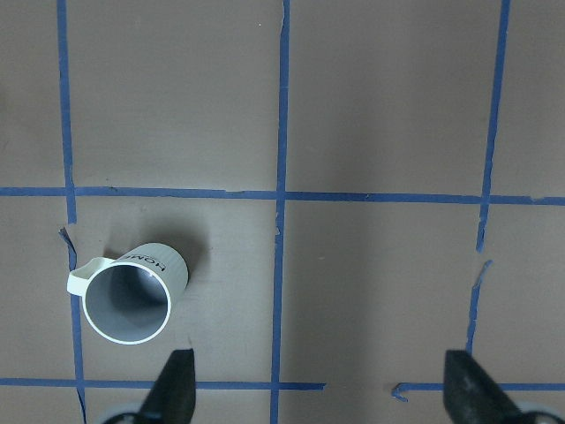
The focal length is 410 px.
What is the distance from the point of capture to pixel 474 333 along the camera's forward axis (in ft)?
1.672

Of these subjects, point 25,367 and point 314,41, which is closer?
point 314,41

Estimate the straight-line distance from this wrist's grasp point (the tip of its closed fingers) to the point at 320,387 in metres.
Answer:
0.392

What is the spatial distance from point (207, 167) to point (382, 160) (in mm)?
204

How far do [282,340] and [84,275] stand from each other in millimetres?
240

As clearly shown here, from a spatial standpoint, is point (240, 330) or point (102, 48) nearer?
point (102, 48)

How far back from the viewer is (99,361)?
504mm

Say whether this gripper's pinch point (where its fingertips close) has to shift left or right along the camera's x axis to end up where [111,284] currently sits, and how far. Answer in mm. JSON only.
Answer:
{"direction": "left", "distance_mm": 200}

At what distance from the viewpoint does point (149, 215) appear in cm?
47.8

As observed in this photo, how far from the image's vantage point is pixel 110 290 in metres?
0.437

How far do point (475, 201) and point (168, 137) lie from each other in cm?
36.7

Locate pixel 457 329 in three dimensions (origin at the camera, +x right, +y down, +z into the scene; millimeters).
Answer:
(213, 147, 508)

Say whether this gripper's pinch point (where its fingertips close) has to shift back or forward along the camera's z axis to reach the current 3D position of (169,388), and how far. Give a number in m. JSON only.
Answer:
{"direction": "back", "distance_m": 0.042}

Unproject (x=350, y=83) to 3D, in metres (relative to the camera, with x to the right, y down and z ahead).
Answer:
(0.072, -0.144, 0.461)

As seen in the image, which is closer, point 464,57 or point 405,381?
point 464,57

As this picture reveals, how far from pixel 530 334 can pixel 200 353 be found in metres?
0.413

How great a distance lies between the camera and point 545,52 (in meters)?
0.461

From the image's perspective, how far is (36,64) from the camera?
1.474ft

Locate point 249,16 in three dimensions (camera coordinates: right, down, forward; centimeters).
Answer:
(-4.1, -21.4, 44.8)

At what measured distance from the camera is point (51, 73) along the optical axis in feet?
1.481

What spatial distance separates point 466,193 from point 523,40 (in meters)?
0.183

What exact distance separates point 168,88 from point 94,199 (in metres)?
0.153

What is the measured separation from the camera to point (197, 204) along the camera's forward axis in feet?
1.567

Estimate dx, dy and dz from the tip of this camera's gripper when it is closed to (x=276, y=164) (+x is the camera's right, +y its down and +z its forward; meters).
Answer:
(-0.023, -0.112, 0.312)

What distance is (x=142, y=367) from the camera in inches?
19.94
